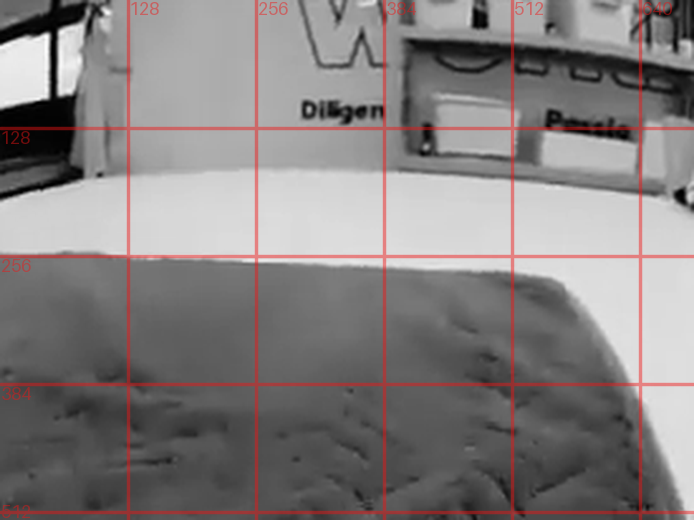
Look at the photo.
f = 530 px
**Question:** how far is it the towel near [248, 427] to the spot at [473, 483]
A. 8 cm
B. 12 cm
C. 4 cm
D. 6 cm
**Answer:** A

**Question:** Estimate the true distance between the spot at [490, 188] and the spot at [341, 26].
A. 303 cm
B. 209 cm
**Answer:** B

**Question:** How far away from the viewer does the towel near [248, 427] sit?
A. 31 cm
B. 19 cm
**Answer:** B

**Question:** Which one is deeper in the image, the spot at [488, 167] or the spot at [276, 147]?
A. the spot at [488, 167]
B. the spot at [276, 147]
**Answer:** B

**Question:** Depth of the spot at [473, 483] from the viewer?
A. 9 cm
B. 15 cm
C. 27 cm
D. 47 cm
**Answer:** B

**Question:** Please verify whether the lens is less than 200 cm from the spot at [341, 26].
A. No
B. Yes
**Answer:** A

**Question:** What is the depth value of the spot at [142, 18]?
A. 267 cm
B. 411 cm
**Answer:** A

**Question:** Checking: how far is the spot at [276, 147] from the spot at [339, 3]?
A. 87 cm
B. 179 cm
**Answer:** A

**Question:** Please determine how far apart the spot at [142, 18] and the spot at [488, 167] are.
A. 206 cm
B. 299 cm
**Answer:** A

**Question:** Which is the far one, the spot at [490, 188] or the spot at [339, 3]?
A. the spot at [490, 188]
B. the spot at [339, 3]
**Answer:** B

